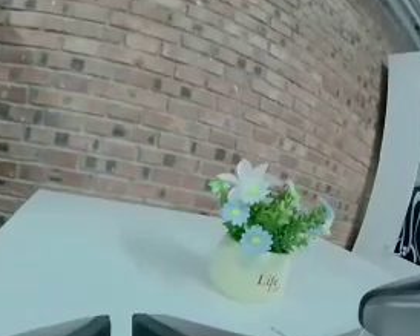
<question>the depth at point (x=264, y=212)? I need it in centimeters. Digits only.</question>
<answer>32.1</answer>
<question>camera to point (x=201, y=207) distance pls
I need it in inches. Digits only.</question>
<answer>34.7</answer>
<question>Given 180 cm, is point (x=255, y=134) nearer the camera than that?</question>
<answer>yes</answer>
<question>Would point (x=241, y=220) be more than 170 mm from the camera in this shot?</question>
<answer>yes</answer>
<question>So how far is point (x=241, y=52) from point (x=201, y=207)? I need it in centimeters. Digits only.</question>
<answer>59.9</answer>
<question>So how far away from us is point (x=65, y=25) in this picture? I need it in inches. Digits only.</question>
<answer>22.1</answer>
